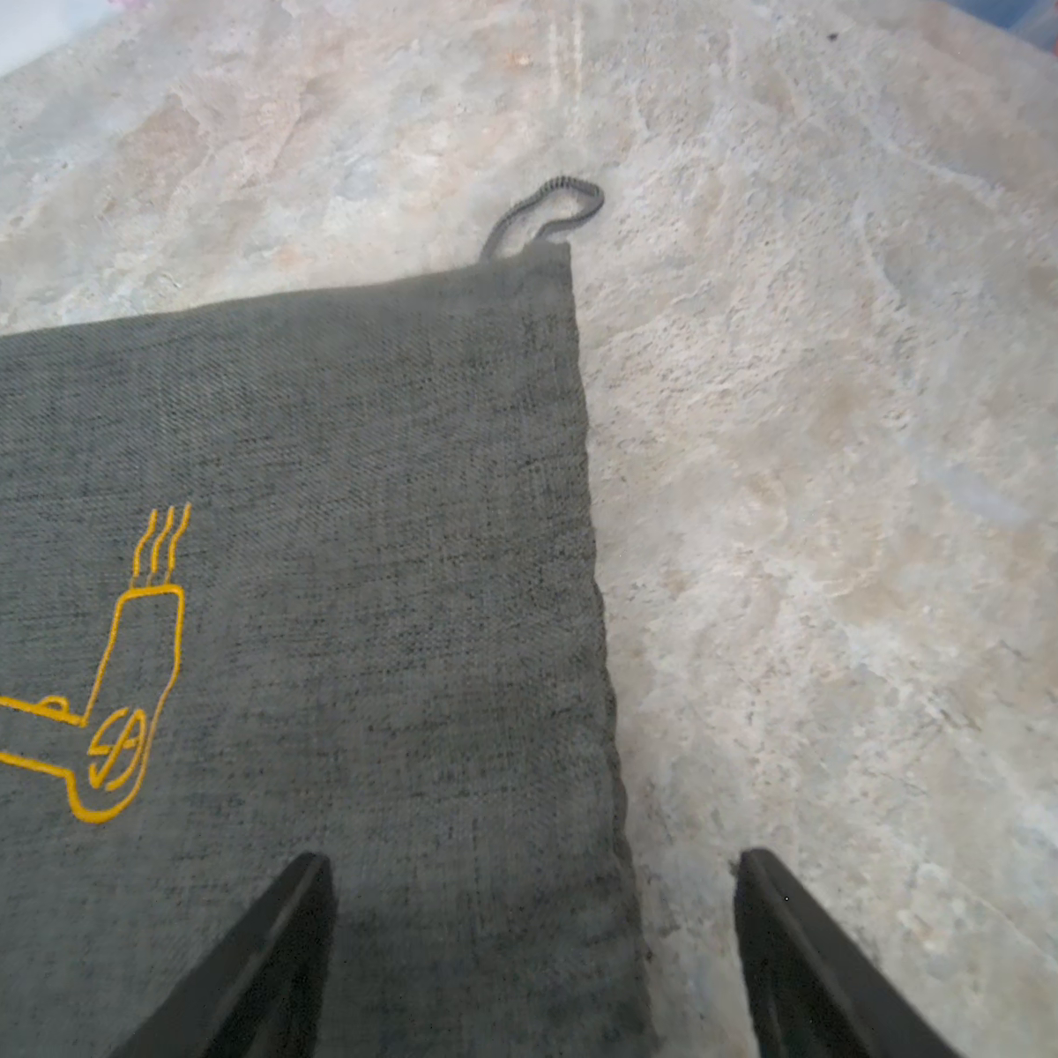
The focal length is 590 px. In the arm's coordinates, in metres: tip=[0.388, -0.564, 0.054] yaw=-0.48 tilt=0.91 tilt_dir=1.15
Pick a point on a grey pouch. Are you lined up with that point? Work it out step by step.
Grey pouch: pixel (251, 549)
Spot straight below the gripper: (545, 867)
Error right in the picture ~ -0.070 m
Error up in the picture ~ 0.064 m
Picture right, in the arm's axes = (cos(yaw), sin(yaw)) = (cos(-0.48), sin(-0.48)) = (0.887, -0.462)
Picture up, in the arm's axes = (-sin(yaw), cos(yaw)) = (0.462, 0.887)
Move = error right * picture right + error up * picture up = -0.070 * (0.887, -0.462) + 0.064 * (0.462, 0.887) = (-0.033, 0.089) m
Goal = tip + move = (0.388, -0.564) + (-0.033, 0.089) = (0.355, -0.475) m
Distance to move = sqrt((-0.033)**2 + 0.089**2) = 0.095 m
Lined up (within 0.02 m)? 0.095 >= 0.02, so no
